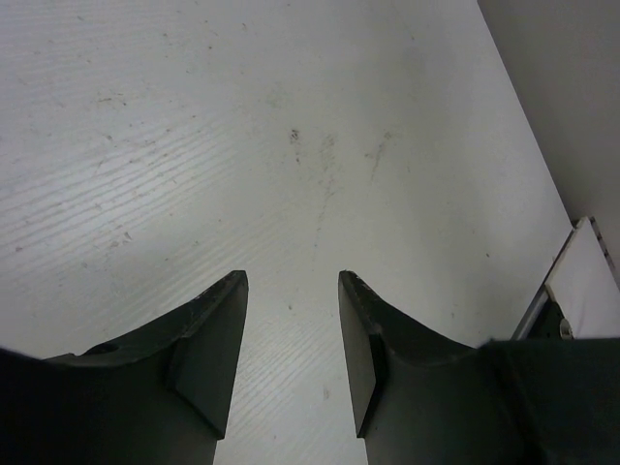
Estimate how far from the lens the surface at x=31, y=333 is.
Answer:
15.9 cm
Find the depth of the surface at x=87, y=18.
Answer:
19.3 cm
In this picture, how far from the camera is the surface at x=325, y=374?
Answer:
24.2 cm
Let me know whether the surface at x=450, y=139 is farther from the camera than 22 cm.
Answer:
yes
